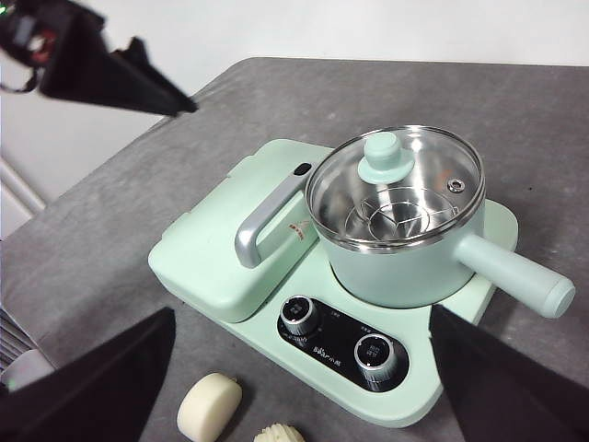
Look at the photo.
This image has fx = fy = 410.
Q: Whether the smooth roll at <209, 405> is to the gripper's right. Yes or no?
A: No.
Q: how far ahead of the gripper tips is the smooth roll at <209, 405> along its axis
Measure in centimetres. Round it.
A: 19 cm.
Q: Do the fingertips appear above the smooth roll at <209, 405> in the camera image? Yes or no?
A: Yes.
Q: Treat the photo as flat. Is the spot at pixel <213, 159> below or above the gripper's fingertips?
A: Above.
